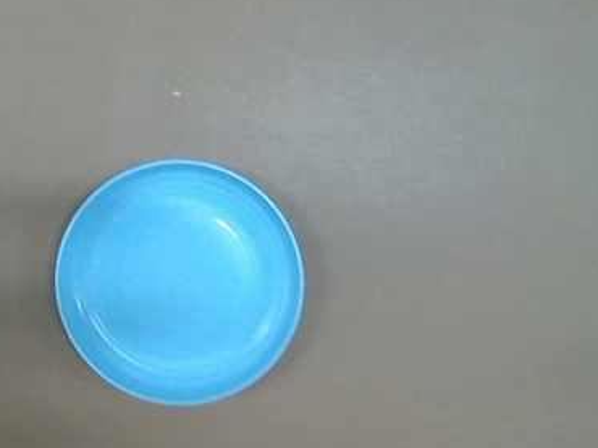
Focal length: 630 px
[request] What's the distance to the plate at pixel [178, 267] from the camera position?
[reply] about 509 mm
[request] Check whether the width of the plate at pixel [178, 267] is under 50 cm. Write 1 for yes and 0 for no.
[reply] 1
